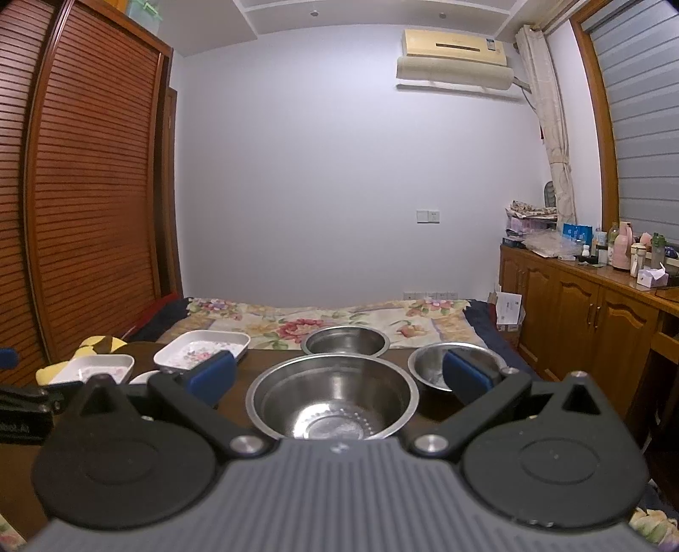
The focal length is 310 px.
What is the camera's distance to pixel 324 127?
6.851ft

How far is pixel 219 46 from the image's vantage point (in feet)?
6.488

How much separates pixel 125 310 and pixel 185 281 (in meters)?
1.389

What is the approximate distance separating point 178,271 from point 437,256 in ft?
6.688

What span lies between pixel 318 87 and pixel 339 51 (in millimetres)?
362

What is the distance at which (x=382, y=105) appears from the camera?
6.659 feet

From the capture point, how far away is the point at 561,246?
1574 mm

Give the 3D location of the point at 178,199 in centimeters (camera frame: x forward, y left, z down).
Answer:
(226.2, 134.0, -64.6)

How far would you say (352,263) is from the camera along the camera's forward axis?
2.285 meters

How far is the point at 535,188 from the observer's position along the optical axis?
2.055 metres

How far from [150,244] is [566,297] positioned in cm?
206.1

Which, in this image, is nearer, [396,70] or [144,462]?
[144,462]

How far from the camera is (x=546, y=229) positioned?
180.6 cm

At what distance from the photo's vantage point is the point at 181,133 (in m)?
2.145

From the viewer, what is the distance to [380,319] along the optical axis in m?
1.412

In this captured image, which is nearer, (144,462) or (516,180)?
(144,462)

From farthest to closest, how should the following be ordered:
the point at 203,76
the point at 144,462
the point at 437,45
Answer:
the point at 203,76 > the point at 437,45 > the point at 144,462

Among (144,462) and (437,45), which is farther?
(437,45)

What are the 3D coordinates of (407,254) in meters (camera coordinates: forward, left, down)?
(2.247, -0.470, -0.177)

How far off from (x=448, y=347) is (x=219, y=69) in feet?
8.809

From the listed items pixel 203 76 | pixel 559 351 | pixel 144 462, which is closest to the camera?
pixel 144 462

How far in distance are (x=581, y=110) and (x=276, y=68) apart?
7.325 feet

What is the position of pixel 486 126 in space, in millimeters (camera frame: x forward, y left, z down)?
(1998, -1091, -1150)
